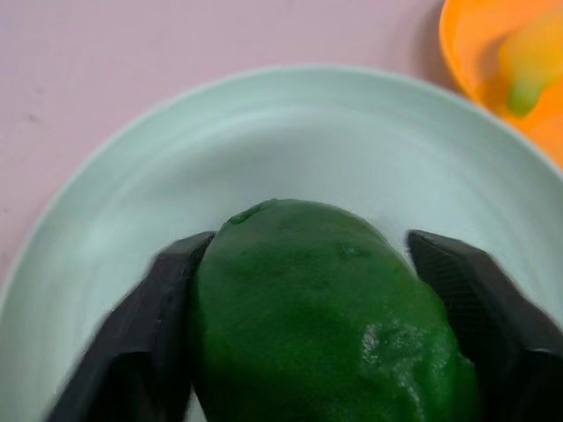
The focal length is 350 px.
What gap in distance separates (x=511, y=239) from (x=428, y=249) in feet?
0.198

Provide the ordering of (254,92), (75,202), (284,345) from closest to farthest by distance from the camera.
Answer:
1. (284,345)
2. (75,202)
3. (254,92)

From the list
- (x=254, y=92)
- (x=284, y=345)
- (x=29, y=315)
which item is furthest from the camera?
(x=254, y=92)

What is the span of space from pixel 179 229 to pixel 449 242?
101mm

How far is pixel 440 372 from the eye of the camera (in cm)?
5.8

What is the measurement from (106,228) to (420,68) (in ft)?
0.566

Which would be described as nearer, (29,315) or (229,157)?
(29,315)

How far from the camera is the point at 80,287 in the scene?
5.06 inches

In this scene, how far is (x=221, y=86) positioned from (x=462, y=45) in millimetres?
124

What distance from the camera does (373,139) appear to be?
0.154 m

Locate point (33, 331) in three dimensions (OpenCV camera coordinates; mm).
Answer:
(-84, 40, 116)

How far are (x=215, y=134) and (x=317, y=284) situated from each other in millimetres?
117

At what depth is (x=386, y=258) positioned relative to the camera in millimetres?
69

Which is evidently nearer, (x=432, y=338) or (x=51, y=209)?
(x=432, y=338)

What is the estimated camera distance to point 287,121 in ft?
0.532

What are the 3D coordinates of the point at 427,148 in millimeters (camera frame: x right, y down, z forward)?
(61, -27, 145)

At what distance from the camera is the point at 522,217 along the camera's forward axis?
127 mm

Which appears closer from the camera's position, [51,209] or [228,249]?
[228,249]

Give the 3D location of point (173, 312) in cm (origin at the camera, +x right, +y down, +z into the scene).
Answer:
(-2.1, 1.9, 6.6)

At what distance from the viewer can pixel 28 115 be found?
18.5 centimetres

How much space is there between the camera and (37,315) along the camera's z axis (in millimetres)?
119

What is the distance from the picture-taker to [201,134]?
0.161 metres
